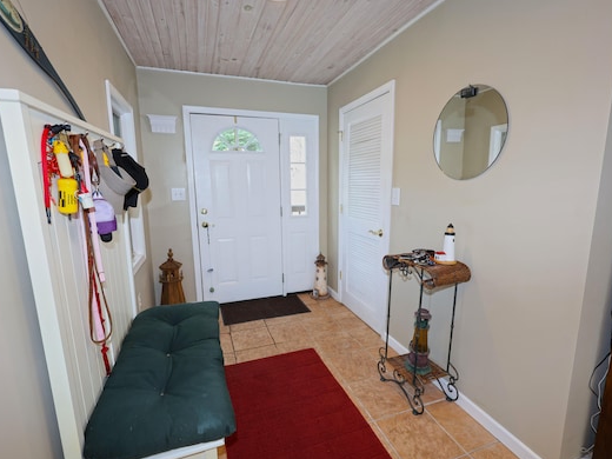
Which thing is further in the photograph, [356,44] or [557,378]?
[356,44]

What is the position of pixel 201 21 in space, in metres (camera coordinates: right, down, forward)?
(-0.70, -1.39, 2.02)

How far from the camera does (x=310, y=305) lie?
11.2 ft

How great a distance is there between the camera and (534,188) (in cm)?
140

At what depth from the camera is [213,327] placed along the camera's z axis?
1.66m

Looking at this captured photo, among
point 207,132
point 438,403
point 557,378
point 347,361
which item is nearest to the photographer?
point 557,378

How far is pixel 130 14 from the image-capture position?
192cm

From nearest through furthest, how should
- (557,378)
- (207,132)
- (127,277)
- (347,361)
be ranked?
(557,378) < (127,277) < (347,361) < (207,132)

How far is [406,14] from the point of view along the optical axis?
2003 mm

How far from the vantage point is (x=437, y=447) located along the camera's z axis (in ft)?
5.25

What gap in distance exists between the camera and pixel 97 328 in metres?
1.07

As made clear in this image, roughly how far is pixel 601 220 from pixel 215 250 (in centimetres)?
304

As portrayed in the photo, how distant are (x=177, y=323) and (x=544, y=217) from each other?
1.97m

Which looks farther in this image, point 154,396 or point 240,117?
point 240,117

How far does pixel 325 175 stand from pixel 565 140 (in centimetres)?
246

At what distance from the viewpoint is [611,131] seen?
1.16 metres

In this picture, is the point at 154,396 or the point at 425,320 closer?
the point at 154,396

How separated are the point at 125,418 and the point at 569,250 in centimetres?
182

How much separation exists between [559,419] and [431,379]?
62cm

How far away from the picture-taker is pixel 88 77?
1.58 m

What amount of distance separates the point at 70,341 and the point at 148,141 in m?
2.48

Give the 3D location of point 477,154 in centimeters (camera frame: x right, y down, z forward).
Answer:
(95, -42, 168)

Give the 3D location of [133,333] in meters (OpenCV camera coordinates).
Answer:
(-0.87, 0.53, 1.51)
